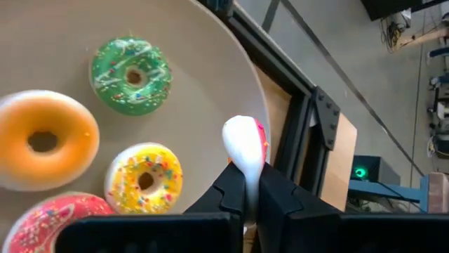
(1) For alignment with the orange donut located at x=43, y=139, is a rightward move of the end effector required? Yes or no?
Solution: no
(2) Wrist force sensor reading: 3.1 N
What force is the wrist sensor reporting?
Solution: 3.1 N
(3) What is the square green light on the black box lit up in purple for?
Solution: The light is green, not purple.
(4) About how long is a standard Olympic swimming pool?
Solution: A standard Olympic swimming pool is 50 meters long.
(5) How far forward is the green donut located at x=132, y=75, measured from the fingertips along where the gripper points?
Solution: 6.0 cm
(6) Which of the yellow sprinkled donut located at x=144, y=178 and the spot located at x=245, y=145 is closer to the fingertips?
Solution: the spot located at x=245, y=145
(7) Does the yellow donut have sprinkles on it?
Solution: Yes, the yellow donut has colorful sprinkles on it.
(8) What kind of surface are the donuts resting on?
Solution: A pale, round surface
